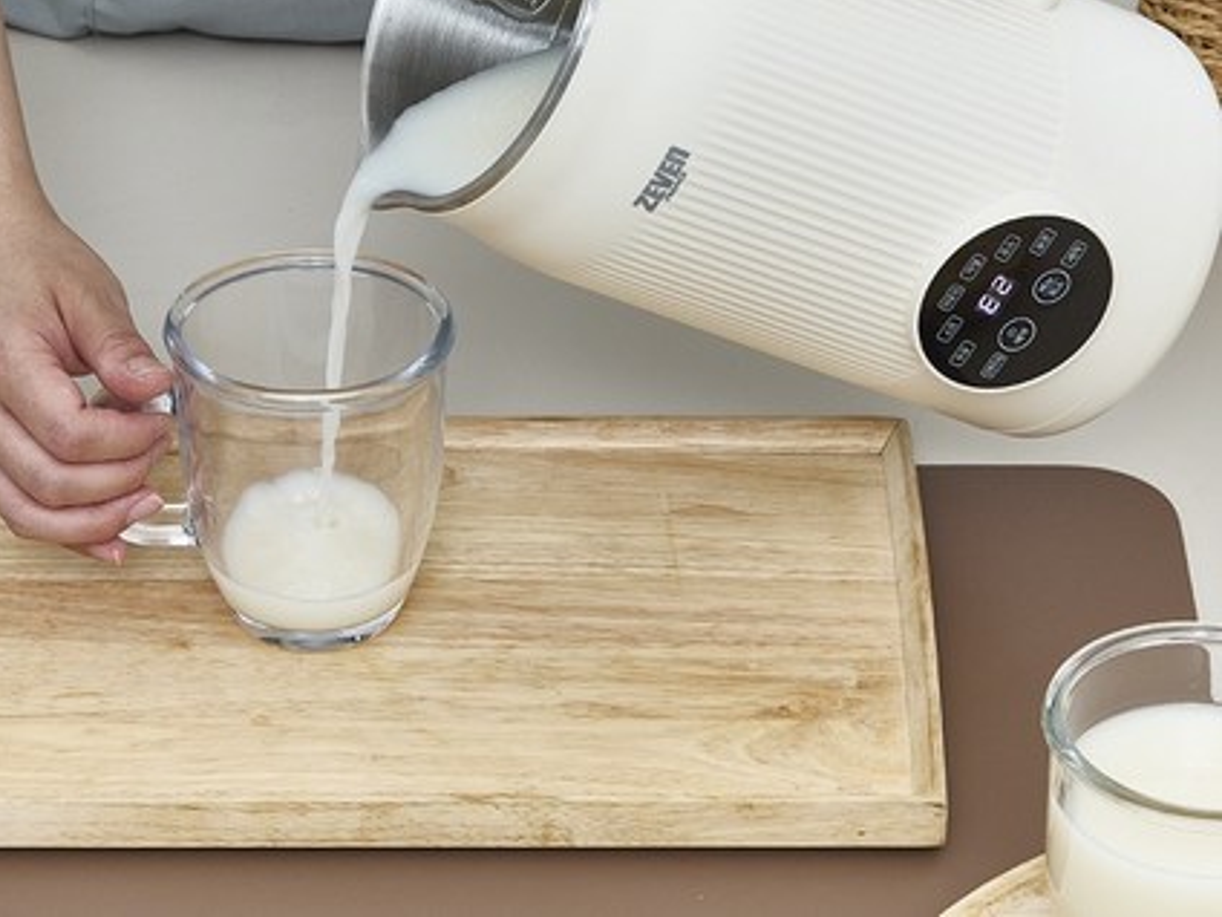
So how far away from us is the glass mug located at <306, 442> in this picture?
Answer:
131 cm.
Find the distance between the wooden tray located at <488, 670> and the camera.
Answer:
132 cm.
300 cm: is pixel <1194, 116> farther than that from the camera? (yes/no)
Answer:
No.
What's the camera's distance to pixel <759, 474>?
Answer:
141 cm.
